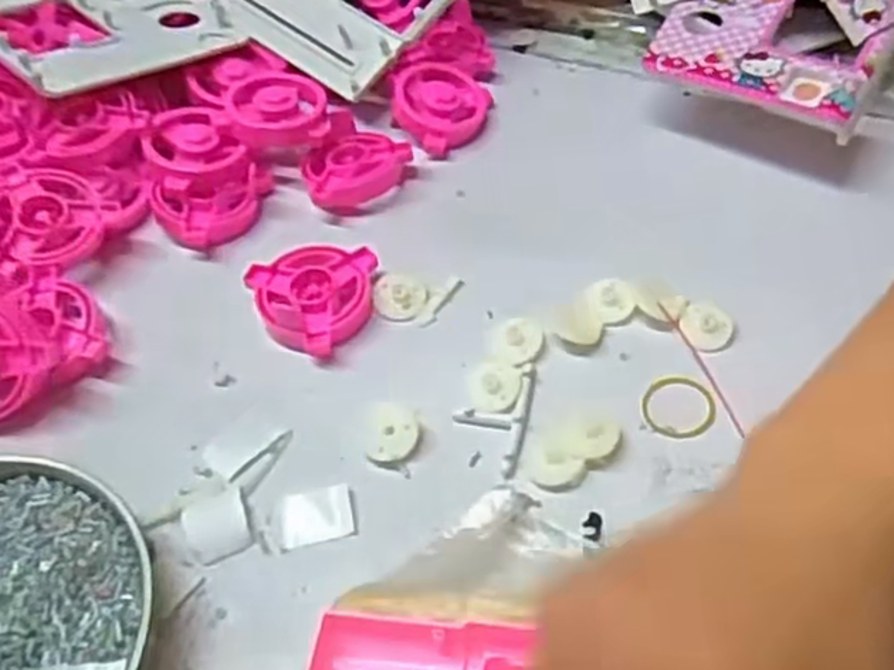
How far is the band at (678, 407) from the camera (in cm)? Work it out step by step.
Edges: (640, 407), (716, 407)
Real span ≈ 3.1 cm
Span in pixels = 716 - 640 = 76 px
Focal length ≈ 930 px
Depth = focal length × real span / span in pixels = 930 × 3.1 / 76 = 37.9 cm
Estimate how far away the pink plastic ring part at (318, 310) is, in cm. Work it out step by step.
Edges: (243, 280), (374, 280)
Real span ≈ 5.7 cm
Span in pixels = 374 - 243 = 131 px
Depth = focal length × real span / span in pixels = 930 × 5.7 / 131 = 40.5 cm
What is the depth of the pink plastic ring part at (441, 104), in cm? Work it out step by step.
Edges: (390, 105), (492, 105)
Real span ≈ 5.4 cm
Span in pixels = 492 - 390 = 102 px
Depth = focal length × real span / span in pixels = 930 × 5.4 / 102 = 49.2 cm
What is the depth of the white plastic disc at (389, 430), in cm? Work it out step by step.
Edges: (390, 402), (390, 466)
Real span ≈ 2.5 cm
Span in pixels = 466 - 402 = 64 px
Depth = focal length × real span / span in pixels = 930 × 2.5 / 64 = 36.3 cm
